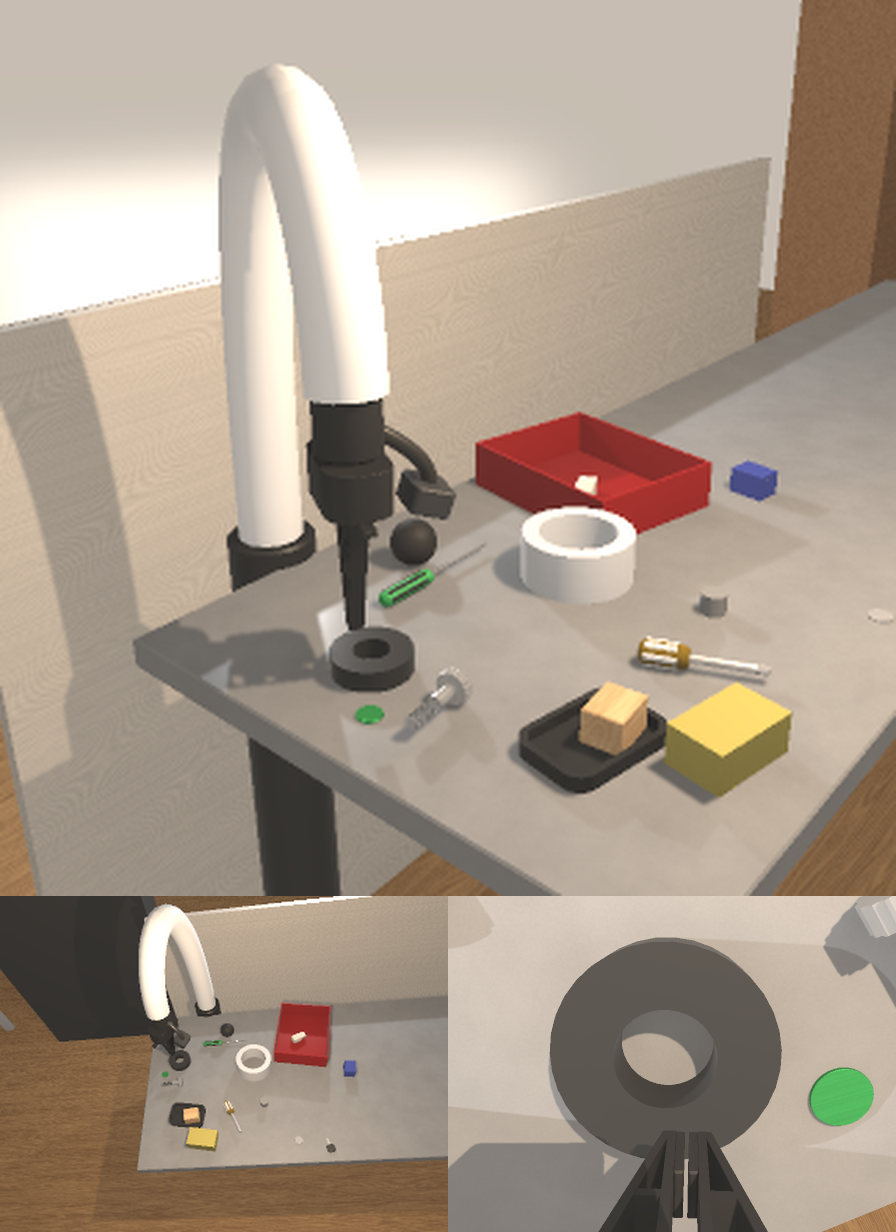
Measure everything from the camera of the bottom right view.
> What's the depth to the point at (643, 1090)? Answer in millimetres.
143 millimetres
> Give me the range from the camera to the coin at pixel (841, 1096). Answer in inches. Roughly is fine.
6 inches
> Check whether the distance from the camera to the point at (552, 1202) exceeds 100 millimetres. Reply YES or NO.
YES
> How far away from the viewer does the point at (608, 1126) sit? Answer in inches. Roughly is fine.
5 inches
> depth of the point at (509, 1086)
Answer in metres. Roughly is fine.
0.15 metres
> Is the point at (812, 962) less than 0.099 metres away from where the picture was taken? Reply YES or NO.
NO
